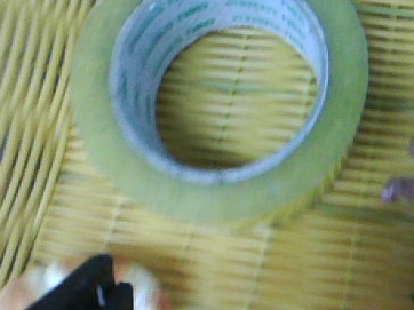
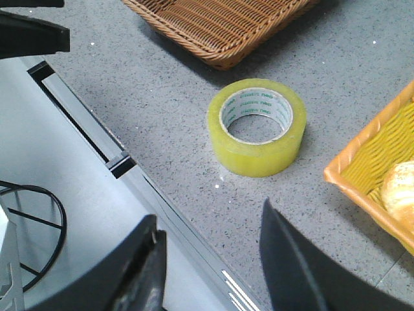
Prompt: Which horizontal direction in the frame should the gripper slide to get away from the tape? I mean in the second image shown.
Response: Left

